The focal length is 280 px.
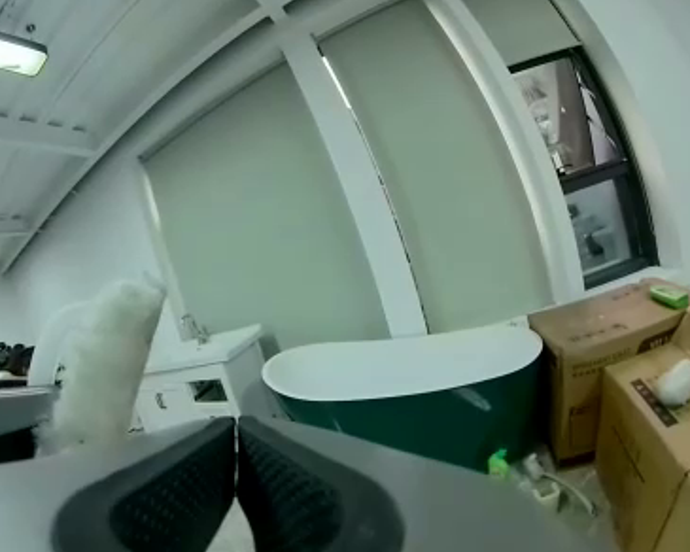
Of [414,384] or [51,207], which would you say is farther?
[51,207]

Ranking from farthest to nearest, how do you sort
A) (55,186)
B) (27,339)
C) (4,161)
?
(27,339) → (55,186) → (4,161)

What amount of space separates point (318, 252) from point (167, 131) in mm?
1517

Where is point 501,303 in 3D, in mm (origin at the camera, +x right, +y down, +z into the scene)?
(906, 154, 1680)

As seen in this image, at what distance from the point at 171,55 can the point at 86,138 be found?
989 millimetres

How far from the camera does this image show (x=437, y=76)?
1551 mm

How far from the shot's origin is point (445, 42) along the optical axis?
1.50 meters

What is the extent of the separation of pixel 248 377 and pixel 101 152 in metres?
2.12

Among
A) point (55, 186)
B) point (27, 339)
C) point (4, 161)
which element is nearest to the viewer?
point (4, 161)

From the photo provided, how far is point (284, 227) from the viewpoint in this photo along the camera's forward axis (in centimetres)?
179.8

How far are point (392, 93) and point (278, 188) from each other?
904 millimetres

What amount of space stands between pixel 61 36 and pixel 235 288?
1974mm

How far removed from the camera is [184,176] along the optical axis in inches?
72.88

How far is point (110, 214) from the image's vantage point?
1.85 m

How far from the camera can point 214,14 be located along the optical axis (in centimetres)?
128.0

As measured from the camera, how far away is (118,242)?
74.08 inches

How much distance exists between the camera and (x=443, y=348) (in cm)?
150.5

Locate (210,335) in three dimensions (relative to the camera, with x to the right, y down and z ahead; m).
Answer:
(-0.980, 0.463, 1.961)

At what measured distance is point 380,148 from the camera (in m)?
1.66

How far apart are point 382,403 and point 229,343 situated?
970 millimetres

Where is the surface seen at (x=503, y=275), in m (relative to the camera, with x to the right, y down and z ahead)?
(0.902, -0.003, 1.657)

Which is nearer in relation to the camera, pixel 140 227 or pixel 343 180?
pixel 343 180

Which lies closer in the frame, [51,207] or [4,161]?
[4,161]
